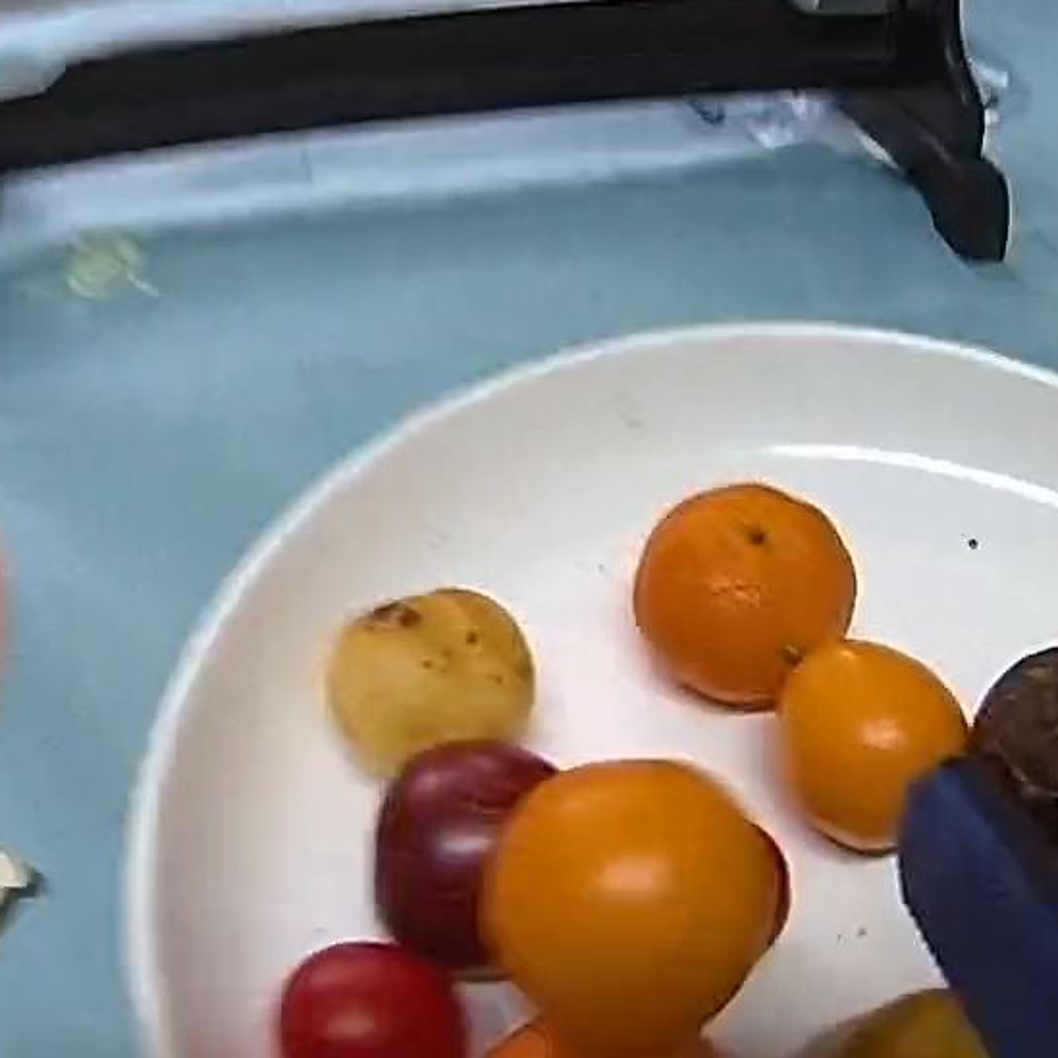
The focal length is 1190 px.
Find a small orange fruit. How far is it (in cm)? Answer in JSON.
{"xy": [740, 586], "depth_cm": 21.6}
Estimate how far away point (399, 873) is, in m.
0.173
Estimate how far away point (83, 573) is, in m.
0.266
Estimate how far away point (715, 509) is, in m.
0.224
